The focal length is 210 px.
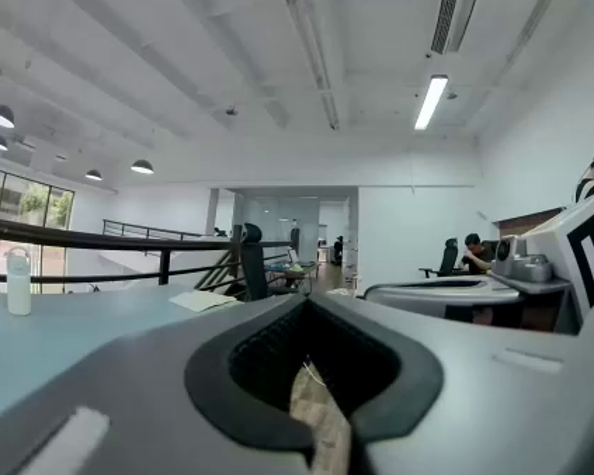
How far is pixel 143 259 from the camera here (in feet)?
18.129

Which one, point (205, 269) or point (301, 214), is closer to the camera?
point (205, 269)

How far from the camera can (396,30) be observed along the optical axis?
63.17 inches

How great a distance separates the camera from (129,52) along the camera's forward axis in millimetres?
2096

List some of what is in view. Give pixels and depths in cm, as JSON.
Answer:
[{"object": "notebook", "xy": [204, 301], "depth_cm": 104.3}]

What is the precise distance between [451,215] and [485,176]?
1.059m

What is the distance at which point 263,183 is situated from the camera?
454.8cm

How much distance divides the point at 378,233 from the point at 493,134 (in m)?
2.831

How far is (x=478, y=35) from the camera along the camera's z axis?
1.236 meters

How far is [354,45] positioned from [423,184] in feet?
8.962

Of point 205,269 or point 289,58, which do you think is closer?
point 205,269

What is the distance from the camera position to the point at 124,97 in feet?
10.306

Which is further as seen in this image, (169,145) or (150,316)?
(169,145)

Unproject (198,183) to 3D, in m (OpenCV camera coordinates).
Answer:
(-2.518, -1.302, 5.025)

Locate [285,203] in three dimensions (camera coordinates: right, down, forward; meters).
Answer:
(-0.336, -0.998, 6.158)

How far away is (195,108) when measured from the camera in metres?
3.874

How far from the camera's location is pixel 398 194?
3.707 m

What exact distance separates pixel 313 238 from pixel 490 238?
4203 mm
